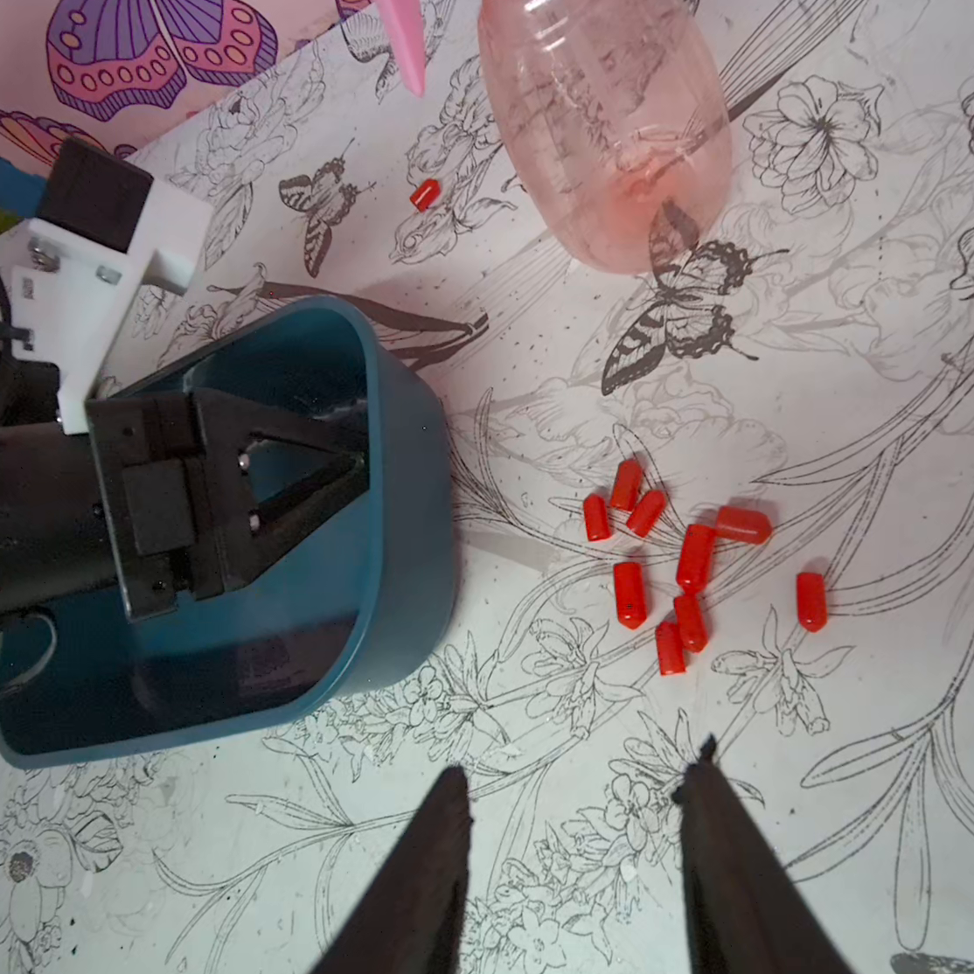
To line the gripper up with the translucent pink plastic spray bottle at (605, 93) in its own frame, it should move 0.3 inches to the right and 4.0 inches up.
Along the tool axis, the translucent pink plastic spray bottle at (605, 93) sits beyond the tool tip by 6.4 inches.
